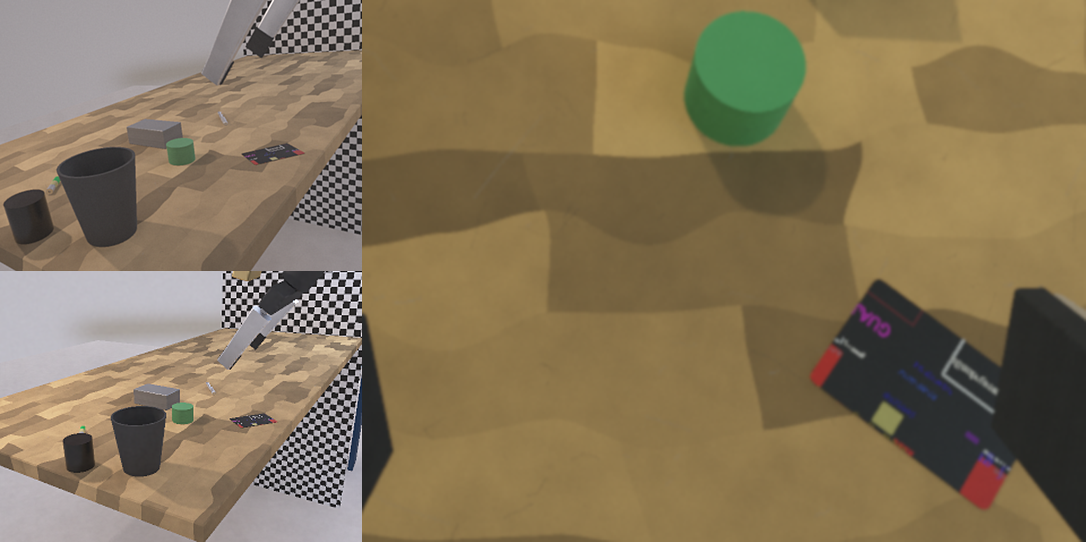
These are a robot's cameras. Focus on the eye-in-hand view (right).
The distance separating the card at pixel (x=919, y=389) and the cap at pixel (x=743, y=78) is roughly 14.4 cm.
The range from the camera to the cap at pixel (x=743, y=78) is 29.1 cm.
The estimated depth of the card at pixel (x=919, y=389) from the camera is 30.3 cm.
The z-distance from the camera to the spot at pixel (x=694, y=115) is 31.0 cm.
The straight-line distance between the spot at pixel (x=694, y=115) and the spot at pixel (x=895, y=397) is 14.2 cm.
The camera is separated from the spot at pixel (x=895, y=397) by 30.0 cm.
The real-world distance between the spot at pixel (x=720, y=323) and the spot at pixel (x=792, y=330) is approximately 3.0 cm.
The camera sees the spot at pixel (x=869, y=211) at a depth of 32.1 cm.
